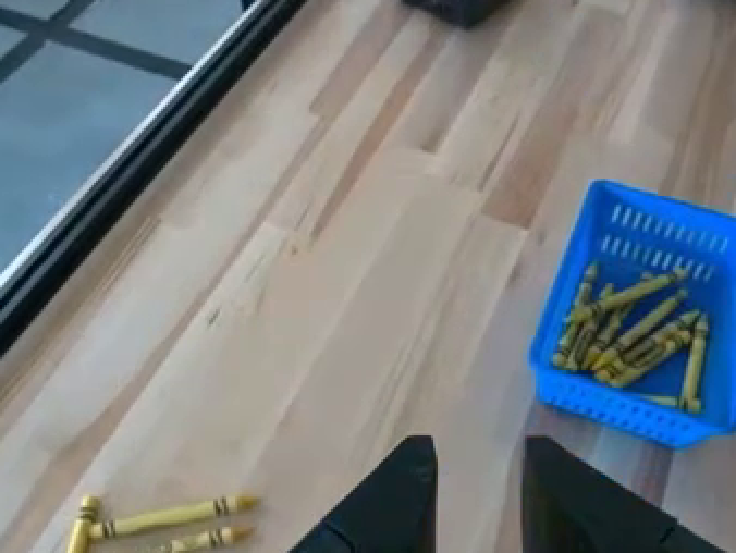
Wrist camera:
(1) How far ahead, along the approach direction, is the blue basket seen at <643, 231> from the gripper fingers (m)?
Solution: 0.368 metres
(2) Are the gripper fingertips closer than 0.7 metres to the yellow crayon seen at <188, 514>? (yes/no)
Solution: Yes
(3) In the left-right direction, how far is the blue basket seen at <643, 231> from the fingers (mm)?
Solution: Right by 137 millimetres
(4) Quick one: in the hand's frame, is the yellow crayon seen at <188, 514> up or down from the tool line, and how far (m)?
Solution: Down by 0.162 metres
